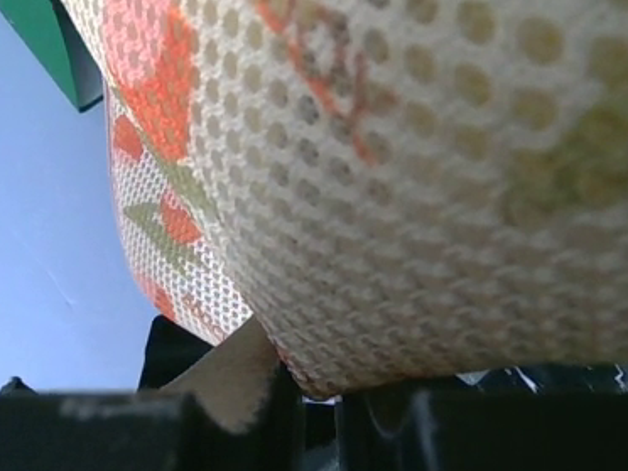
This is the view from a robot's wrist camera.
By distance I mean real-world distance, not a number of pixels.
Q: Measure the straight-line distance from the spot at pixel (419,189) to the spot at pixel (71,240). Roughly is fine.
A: 0.74 metres.
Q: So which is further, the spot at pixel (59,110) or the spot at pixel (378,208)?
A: The spot at pixel (59,110).
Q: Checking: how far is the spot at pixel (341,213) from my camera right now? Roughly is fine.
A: 0.07 metres.
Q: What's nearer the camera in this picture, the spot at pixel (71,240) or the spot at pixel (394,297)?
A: The spot at pixel (394,297).
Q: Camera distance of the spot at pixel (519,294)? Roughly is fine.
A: 0.06 metres.
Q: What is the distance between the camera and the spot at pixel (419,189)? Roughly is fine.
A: 0.06 metres.
